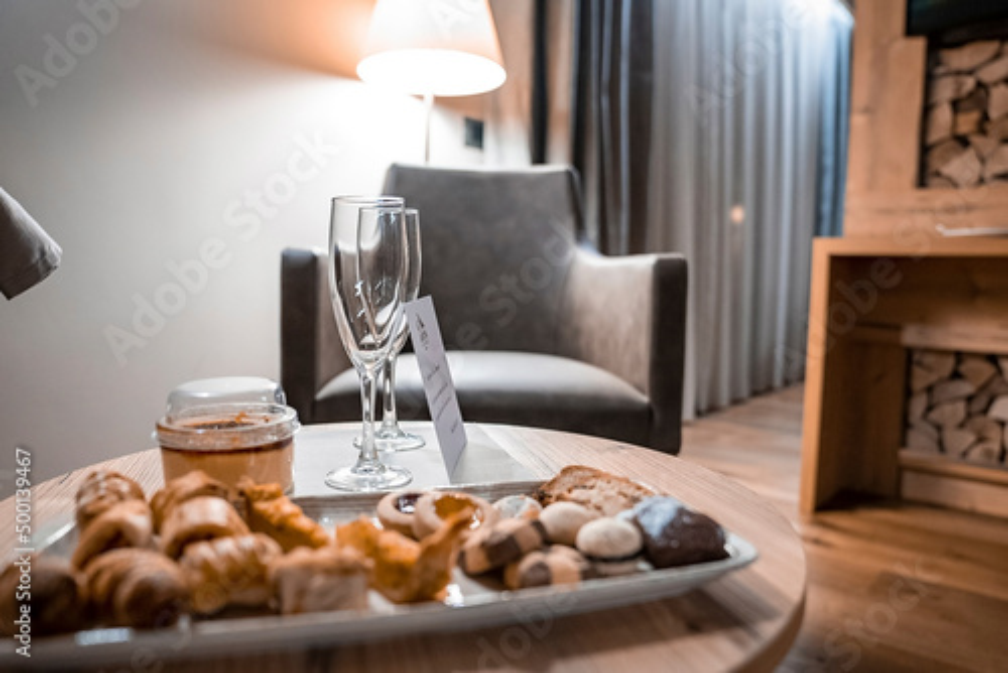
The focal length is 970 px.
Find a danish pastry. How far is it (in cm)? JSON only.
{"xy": [593, 490], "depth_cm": 64.5}
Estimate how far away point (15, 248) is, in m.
1.035
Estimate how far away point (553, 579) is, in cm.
52.8
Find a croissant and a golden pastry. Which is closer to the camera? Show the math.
Croissant: pixel (138, 589), depth ≈ 47.8 cm
Golden pastry: pixel (406, 557), depth ≈ 52.9 cm
Comparison: 47.8 < 52.9
Closer to the camera: croissant
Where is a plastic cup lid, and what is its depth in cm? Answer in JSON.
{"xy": [224, 393], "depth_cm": 72.9}
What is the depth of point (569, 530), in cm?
58.0
